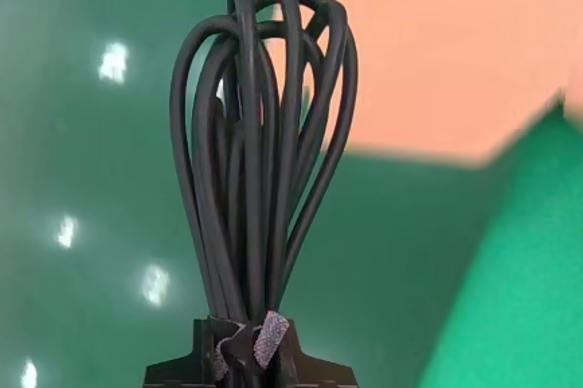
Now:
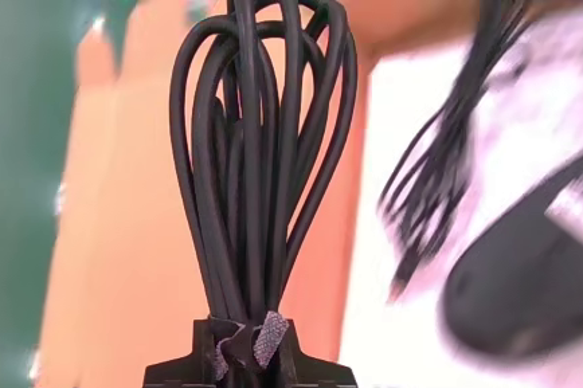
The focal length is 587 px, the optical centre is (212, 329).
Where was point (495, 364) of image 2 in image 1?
out of view
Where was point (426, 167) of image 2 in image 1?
out of view
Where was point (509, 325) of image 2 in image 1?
out of view
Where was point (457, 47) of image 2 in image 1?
out of view
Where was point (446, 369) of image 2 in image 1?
out of view
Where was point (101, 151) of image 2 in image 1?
out of view
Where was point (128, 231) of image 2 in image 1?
out of view
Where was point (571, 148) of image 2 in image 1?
out of view
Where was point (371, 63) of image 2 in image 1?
out of view
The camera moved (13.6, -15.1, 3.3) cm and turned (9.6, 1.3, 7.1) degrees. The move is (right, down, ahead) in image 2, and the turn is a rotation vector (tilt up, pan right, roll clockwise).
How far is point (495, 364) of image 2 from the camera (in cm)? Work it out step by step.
Match in image 1: out of view, so can't triangulate
Depth ≈ 26.5 cm
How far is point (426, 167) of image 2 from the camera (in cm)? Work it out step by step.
Match in image 1: out of view, so can't triangulate
Depth ≈ 29.6 cm
